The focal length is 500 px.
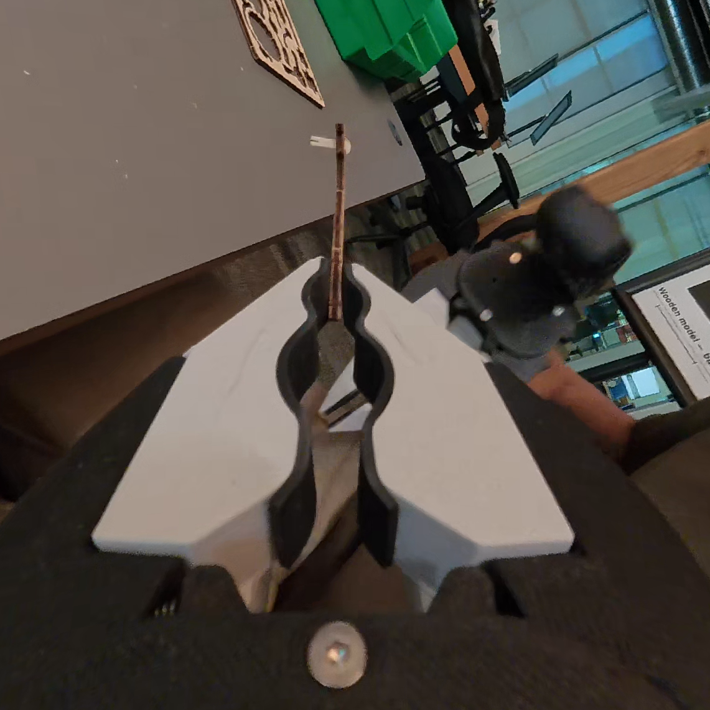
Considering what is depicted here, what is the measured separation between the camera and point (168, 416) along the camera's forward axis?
83 mm

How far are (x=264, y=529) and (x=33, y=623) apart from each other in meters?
0.027

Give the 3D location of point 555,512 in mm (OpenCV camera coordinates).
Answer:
(27, 21, 71)

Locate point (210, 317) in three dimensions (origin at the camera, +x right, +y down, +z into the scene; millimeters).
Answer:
(-102, -28, 343)

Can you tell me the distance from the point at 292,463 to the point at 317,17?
0.510m

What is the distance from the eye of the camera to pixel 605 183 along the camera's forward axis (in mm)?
2548

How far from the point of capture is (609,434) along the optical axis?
1.385 ft

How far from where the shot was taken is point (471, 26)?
1.469 meters

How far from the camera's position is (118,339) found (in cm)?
29.8

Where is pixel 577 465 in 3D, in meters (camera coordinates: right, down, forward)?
(0.033, 0.016, 0.077)

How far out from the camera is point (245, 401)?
0.086 metres

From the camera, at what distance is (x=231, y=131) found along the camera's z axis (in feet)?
0.766

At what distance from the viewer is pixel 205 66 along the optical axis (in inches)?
9.13

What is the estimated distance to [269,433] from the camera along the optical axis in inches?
3.18
